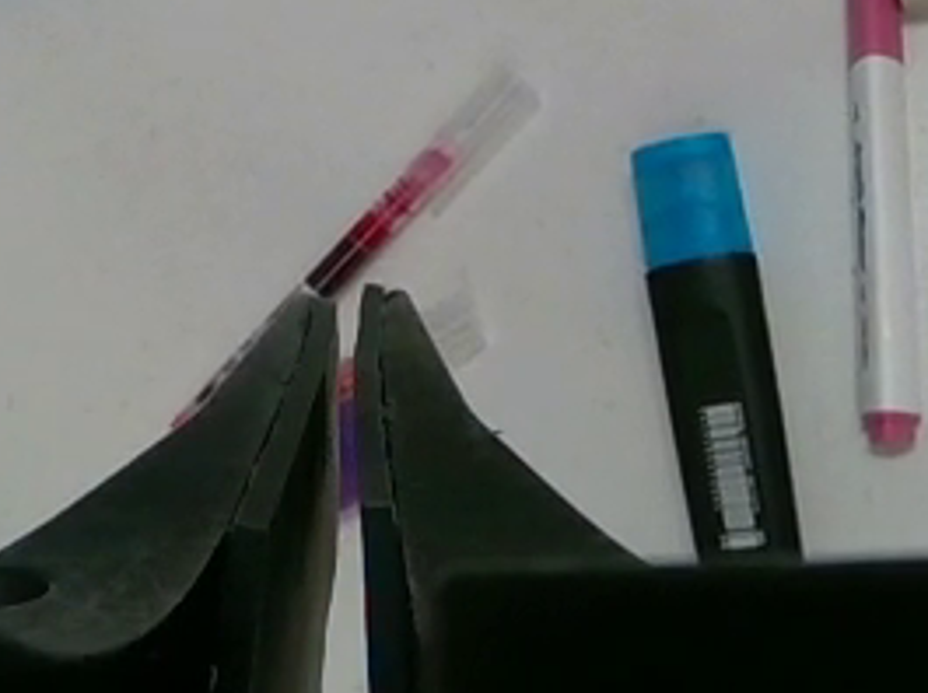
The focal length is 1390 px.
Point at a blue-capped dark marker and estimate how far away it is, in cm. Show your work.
Position in the image: (709, 344)
Edges: (661, 357), (768, 340)
Size in pixels = sqrt((768 - 661)^2 + (357 - 340)^2) = 108 px
Physical size ≈ 2.6 cm
Distance = focal length * physical size / size in pixels = 1390 * 2.6 / 108 = 33.5 cm
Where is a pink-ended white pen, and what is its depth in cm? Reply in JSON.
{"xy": [877, 187], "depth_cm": 32.8}
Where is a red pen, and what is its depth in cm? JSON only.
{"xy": [411, 208], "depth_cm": 38.8}
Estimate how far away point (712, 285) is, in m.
0.331
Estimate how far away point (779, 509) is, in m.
0.313
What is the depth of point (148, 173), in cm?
43.4
